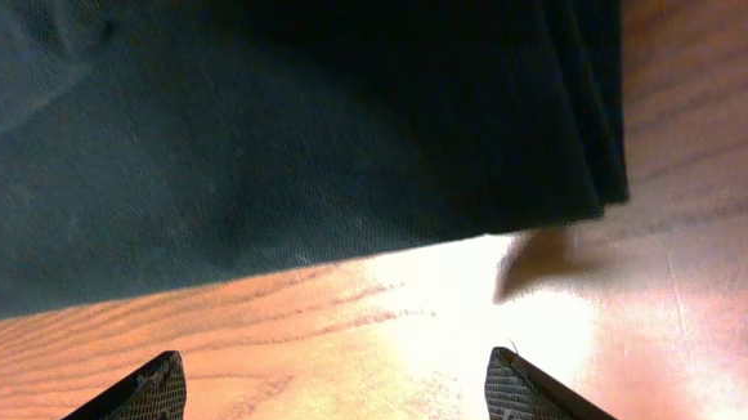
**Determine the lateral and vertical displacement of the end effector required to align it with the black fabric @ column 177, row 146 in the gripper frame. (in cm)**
Left by 4.2 cm; up by 4.5 cm

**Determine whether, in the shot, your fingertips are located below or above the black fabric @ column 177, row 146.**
Below

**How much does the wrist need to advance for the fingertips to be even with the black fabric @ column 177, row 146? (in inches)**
~1.5 in

